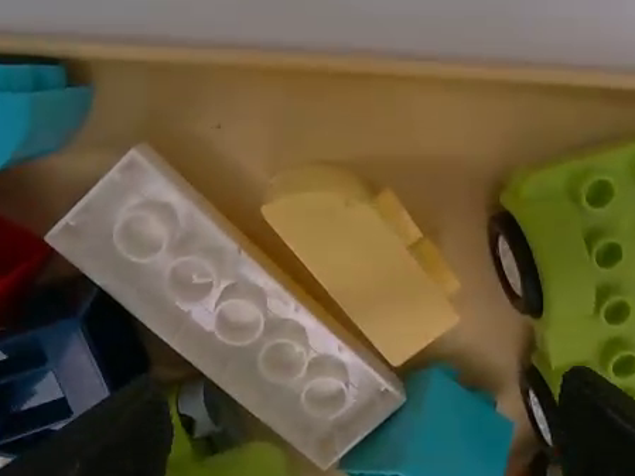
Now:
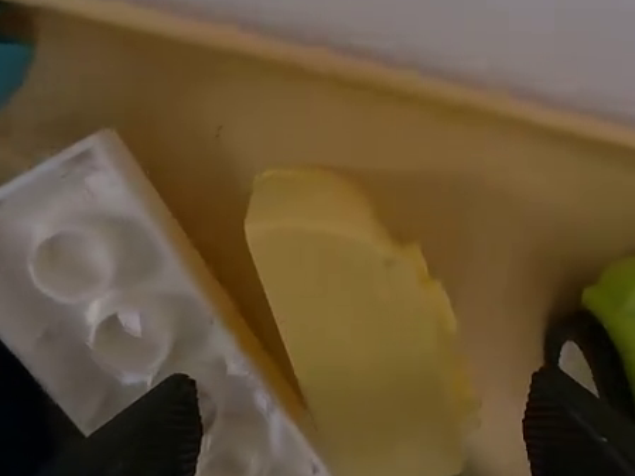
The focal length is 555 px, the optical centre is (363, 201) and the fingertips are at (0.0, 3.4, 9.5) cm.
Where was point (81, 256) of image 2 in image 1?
[145, 230]
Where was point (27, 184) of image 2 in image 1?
[101, 190]
